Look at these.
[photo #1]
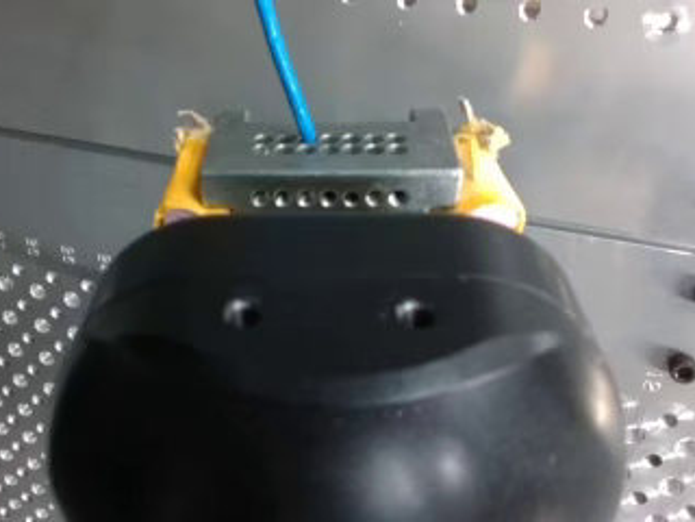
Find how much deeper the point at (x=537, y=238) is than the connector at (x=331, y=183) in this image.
13.1 cm
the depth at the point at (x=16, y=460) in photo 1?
38.1 cm
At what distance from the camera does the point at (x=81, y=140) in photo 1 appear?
28.0 cm
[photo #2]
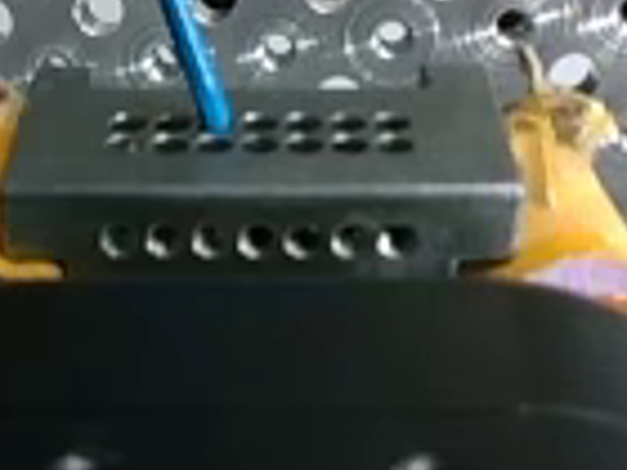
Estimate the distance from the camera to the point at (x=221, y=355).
8.7 cm
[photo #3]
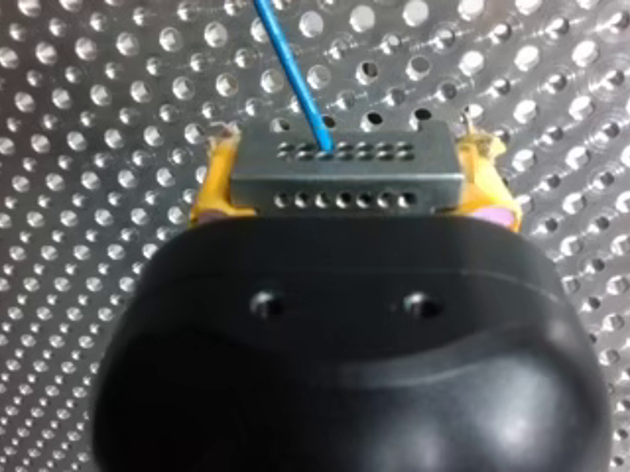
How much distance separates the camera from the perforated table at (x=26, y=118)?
28.0 cm
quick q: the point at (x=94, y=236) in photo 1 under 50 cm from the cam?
yes
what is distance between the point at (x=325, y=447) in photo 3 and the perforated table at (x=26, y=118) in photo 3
26.5 cm
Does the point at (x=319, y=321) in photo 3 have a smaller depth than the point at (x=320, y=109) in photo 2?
yes
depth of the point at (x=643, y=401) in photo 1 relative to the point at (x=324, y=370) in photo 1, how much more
19.1 cm
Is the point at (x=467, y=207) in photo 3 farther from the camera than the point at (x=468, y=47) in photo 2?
no
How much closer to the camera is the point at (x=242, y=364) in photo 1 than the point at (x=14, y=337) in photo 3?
29.2 cm
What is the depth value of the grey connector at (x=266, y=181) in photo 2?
12.5 cm
